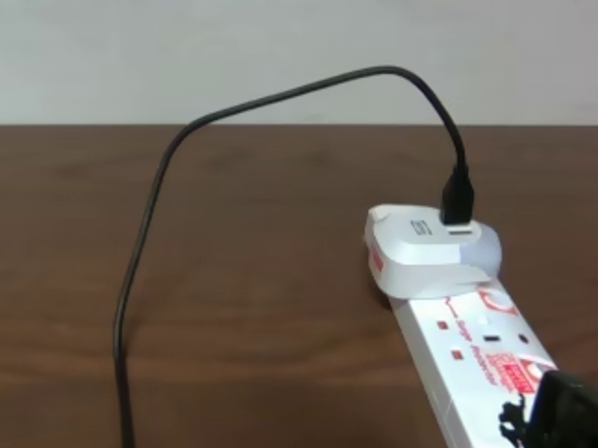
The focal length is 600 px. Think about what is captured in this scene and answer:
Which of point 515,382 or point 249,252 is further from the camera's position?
point 249,252

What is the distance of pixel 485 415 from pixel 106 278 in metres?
0.240

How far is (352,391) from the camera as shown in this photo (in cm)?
32.2

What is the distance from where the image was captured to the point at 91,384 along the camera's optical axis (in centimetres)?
31.0

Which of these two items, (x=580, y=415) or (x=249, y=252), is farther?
(x=249, y=252)

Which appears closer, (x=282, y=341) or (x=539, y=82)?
(x=282, y=341)

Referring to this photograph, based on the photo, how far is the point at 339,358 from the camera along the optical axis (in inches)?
13.50

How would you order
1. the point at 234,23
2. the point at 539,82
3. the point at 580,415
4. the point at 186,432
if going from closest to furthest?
the point at 580,415
the point at 186,432
the point at 234,23
the point at 539,82

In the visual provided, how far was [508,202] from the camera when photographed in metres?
0.509

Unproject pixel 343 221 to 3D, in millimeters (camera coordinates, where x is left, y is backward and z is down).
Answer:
(-32, -470, -2)

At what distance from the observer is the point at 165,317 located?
1.181 ft

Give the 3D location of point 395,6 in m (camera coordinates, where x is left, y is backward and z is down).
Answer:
(-0.089, -0.584, -0.206)

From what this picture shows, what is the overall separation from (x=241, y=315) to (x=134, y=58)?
324mm

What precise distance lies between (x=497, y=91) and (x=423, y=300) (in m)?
0.367

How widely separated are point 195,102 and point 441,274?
13.82 inches

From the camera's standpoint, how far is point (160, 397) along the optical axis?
0.308 metres

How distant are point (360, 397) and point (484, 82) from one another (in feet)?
1.386

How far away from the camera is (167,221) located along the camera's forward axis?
453 millimetres

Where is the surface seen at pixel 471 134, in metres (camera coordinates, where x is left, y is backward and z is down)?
(-0.169, -0.628, -0.090)

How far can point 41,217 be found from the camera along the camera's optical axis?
444mm

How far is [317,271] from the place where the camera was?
16.15 inches

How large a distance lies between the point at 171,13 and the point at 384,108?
0.779 ft

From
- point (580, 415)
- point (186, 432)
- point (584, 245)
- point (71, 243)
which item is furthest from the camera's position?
point (584, 245)
